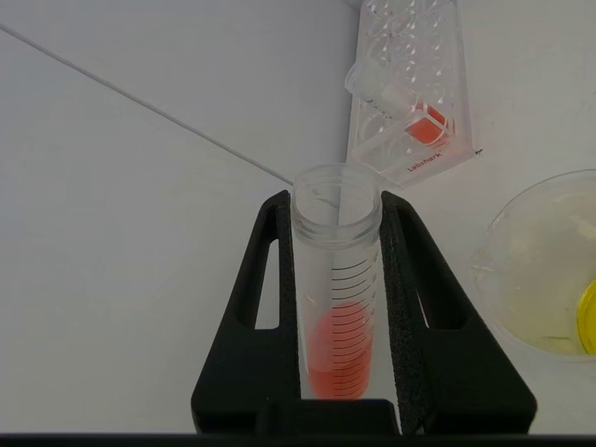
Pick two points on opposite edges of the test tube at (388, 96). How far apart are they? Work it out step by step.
Actual size ≈ 10.5 cm
Edges: (351, 67), (446, 142)
Apparent size = √((446 - 351)² + (142 - 67)²) = 121 px
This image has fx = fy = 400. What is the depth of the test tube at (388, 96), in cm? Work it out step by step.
Distance from the camera = focal length × actual size / apparent size = 400 × 10.5 / 121 = 34.7 cm
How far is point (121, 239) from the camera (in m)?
0.331
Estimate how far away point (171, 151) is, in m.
0.382
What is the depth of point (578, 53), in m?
0.322
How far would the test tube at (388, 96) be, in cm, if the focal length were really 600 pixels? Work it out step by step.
Distance from the camera = focal length × actual size / apparent size = 600 × 10.5 / 121 = 52.1 cm
